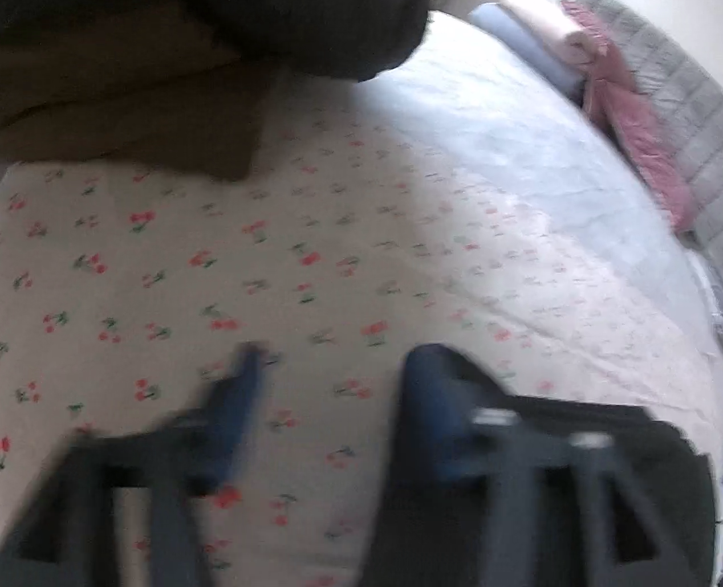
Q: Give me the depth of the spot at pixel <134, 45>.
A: approx. 13.3 cm
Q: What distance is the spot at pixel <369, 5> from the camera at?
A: approx. 18.9 cm
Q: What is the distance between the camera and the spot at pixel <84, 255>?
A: approx. 13.4 cm
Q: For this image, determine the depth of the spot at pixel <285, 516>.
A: approx. 12.0 cm
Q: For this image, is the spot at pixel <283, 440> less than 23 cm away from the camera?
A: yep
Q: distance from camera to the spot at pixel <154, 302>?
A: approx. 14.3 cm
